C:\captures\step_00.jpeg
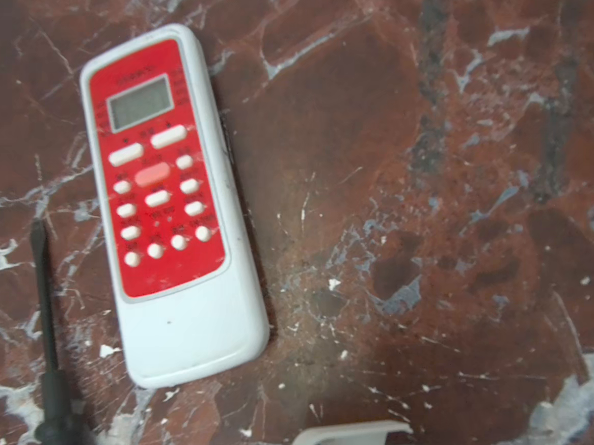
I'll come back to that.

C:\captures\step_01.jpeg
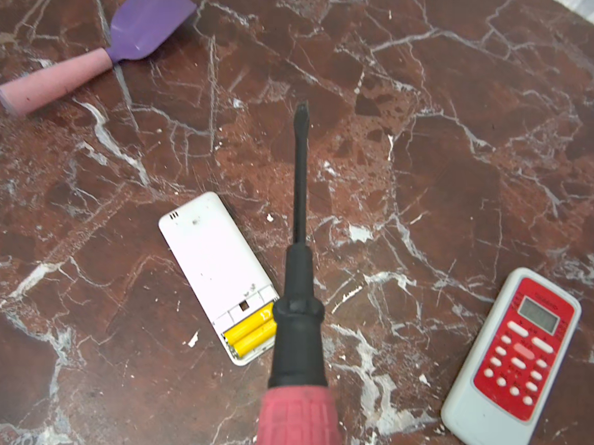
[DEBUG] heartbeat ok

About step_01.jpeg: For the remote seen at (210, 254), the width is 0.05 m.
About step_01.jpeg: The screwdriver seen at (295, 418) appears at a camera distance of 0.08 m.
